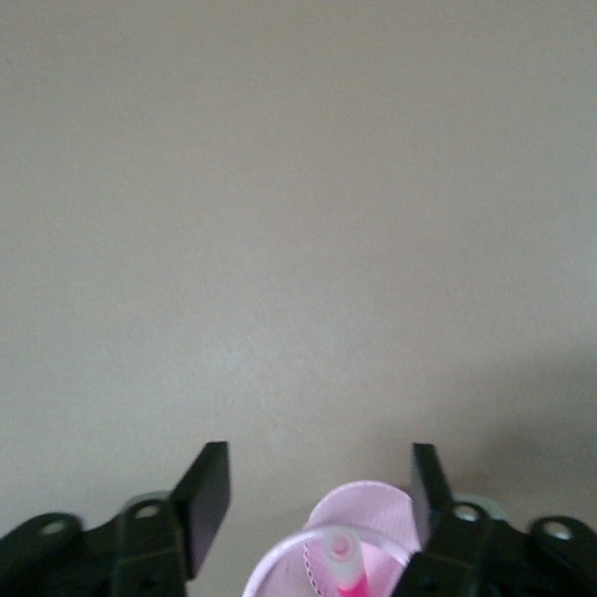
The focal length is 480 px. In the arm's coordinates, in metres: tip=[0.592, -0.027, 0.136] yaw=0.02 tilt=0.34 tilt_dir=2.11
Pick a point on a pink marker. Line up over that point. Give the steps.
Pink marker: at (350, 570)
Spot straight below the gripper: (373, 448)
Offset right in the picture ~ 0.001 m
Offset up in the picture ~ -0.043 m
Picture right, in the arm's axes = (cos(yaw), sin(yaw)) = (cos(0.02), sin(0.02)) = (1.000, 0.020)
Picture up, in the arm's axes = (-sin(yaw), cos(yaw)) = (-0.020, 1.000)
Move = offset right * picture right + offset up * picture up = 0.001 * (1.000, 0.020) + (-0.043) * (-0.020, 1.000) = (0.002, -0.043) m
Target = tip + move = (0.592, -0.027) + (0.002, -0.043) = (0.594, -0.070) m
Length of the move = sqrt(0.002**2 + (-0.043)**2) = 0.043 m
Lined up to begin with (within 0.02 m)? 0.043 >= 0.02, so no
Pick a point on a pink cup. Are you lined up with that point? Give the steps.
Pink cup: at (377, 513)
Spot straight below the gripper: (373, 448)
Offset right in the picture ~ 0.006 m
Offset up in the picture ~ -0.030 m
Picture right, in the arm's axes = (cos(yaw), sin(yaw)) = (cos(0.02), sin(0.02)) = (1.000, 0.020)
Picture up, in the arm's axes = (-sin(yaw), cos(yaw)) = (-0.020, 1.000)
Move = offset right * picture right + offset up * picture up = 0.006 * (1.000, 0.020) + (-0.030) * (-0.020, 1.000) = (0.007, -0.030) m
Target = tip + move = (0.592, -0.027) + (0.007, -0.030) = (0.599, -0.057) m
Length of the move = sqrt(0.007**2 + (-0.030)**2) = 0.031 m
Lined up (within 0.02 m)? 0.031 >= 0.02, so no
